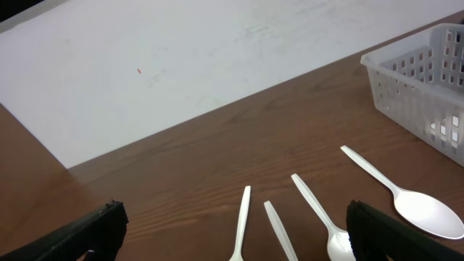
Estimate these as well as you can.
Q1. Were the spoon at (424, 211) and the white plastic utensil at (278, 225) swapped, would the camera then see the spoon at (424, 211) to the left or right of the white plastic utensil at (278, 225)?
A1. Left

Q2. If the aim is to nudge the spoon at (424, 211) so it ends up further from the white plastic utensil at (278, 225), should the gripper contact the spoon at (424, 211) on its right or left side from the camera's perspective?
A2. Left

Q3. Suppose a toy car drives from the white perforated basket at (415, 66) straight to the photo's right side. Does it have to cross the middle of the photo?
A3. No

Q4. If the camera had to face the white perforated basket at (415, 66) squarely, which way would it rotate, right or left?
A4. Right

